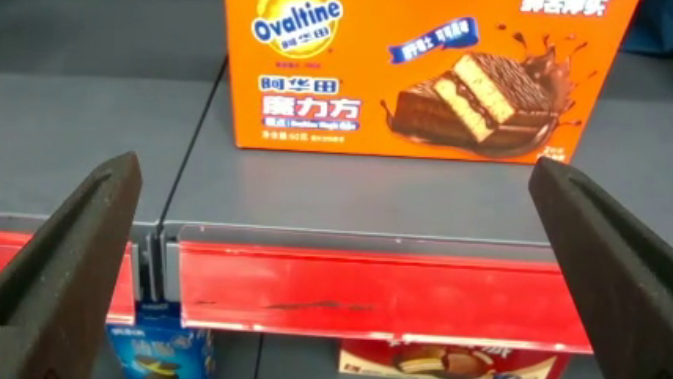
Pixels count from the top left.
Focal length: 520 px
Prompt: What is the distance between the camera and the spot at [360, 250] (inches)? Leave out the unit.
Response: 9.4

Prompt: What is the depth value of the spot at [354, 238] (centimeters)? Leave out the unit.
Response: 23.9

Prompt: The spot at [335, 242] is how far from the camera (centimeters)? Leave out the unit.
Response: 23.9

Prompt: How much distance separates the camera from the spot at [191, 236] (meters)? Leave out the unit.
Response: 0.238

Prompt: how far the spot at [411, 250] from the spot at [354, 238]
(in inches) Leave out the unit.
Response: 1.0

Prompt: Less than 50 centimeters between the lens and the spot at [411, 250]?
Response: yes

